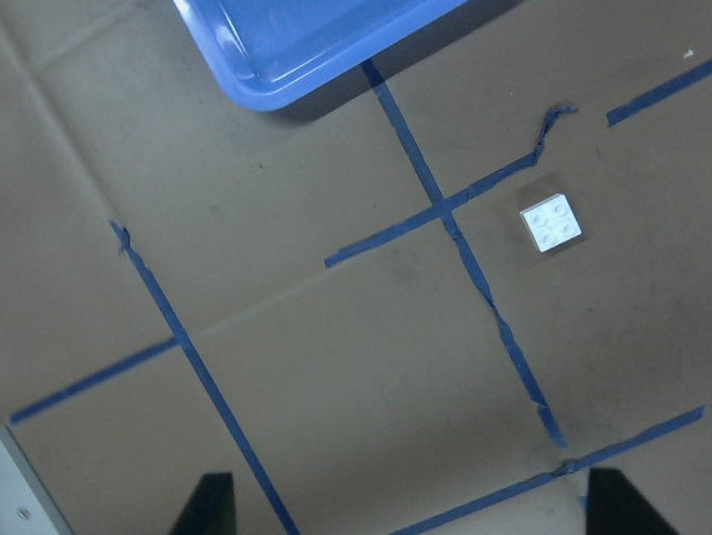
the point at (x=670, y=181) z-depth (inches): 16.7
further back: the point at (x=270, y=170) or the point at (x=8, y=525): point at (x=8, y=525)
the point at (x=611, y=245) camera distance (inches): 17.2
